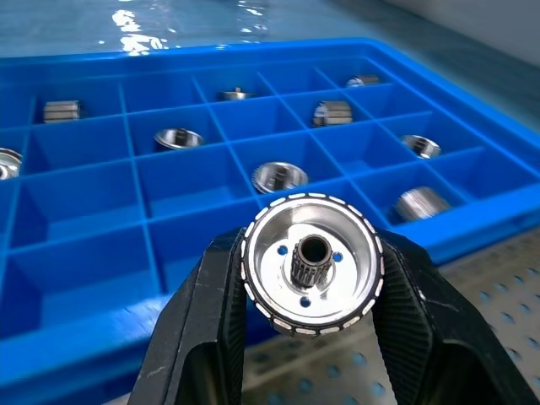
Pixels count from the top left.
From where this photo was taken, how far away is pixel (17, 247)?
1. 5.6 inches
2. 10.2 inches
1
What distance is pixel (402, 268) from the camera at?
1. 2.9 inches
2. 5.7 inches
1
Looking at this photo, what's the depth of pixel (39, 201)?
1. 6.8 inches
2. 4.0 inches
1
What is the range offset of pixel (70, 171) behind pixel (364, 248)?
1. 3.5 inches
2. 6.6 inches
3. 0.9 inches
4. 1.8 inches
1
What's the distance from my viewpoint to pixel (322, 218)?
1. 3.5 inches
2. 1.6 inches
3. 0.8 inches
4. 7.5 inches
1
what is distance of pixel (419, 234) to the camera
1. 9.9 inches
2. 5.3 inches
2
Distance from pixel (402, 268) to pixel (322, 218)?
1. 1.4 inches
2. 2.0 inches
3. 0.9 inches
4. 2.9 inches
3
